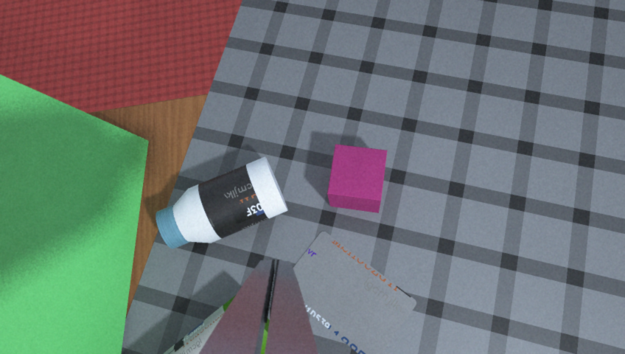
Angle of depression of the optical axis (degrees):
71
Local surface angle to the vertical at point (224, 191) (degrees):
85
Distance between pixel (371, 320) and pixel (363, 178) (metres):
0.101
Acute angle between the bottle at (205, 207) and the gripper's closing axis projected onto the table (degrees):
24
